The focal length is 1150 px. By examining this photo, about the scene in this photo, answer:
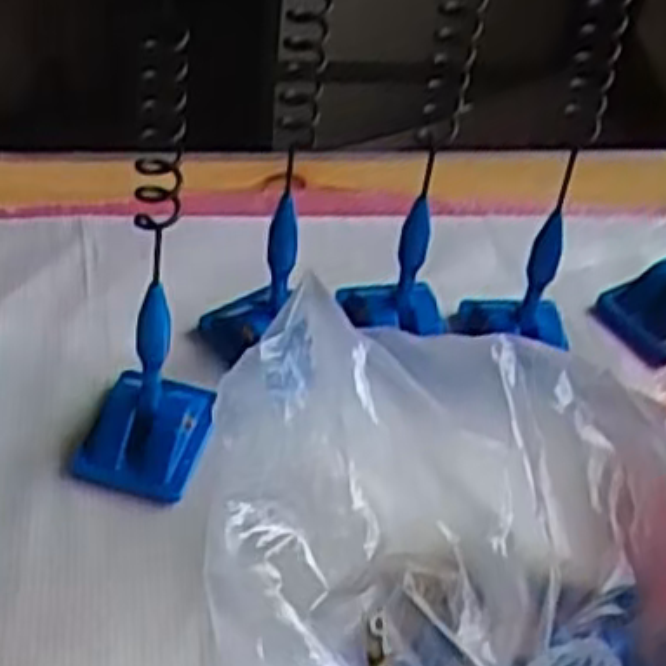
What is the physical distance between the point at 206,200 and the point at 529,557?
0.727 feet

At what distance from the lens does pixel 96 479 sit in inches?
13.21

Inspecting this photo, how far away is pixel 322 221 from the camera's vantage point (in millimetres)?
446

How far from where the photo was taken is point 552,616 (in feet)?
0.92

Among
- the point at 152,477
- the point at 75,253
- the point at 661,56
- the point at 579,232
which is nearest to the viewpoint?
the point at 152,477

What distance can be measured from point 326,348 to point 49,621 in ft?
0.35

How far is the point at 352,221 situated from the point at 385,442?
0.521 ft

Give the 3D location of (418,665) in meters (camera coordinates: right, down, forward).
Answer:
(0.020, 0.077, 0.265)

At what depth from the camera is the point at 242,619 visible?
0.23 meters

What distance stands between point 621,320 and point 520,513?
158mm

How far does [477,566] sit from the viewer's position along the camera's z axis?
0.909 feet

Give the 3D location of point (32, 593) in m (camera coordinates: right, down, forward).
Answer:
(-0.082, 0.072, 0.308)

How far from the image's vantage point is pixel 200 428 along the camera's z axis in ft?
1.14

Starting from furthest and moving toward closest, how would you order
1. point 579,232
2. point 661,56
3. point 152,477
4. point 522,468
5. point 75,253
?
point 661,56
point 579,232
point 75,253
point 152,477
point 522,468

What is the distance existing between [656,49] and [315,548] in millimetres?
1098

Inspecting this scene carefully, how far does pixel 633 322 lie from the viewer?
16.31 inches

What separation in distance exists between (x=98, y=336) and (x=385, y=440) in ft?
0.38

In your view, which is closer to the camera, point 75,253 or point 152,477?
point 152,477

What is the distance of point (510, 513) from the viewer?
0.907 feet

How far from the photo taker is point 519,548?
27.7 centimetres

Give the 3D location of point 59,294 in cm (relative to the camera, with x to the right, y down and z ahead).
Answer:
(-9.5, -1.3, 39.4)

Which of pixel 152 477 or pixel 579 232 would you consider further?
pixel 579 232
